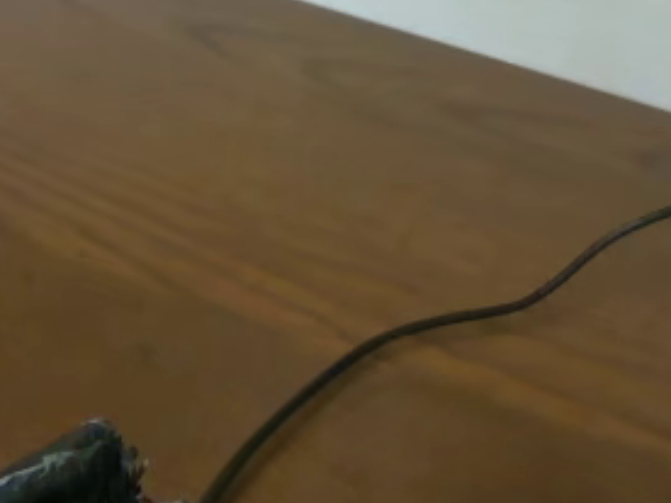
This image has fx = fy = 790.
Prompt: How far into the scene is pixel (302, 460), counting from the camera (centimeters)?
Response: about 30.2cm

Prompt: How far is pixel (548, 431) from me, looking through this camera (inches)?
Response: about 12.5in

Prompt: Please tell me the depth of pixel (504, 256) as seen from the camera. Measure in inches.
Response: about 16.1in

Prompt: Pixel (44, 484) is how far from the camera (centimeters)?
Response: about 9.0cm

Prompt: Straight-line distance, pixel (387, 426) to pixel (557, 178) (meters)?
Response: about 0.227m

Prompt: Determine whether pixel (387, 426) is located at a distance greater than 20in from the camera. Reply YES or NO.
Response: NO

